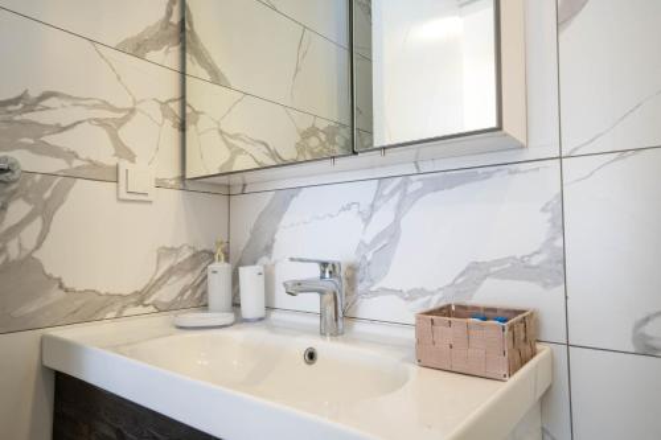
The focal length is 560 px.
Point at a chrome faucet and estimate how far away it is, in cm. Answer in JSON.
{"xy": [324, 292], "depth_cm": 102.5}
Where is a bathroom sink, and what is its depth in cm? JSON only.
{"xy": [274, 366], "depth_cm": 101.9}
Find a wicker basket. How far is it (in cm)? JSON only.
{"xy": [475, 340], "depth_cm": 78.4}
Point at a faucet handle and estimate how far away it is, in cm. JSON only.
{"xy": [323, 266], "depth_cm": 103.3}
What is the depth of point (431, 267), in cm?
97.9
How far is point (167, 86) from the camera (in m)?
1.23
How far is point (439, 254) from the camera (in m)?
0.97
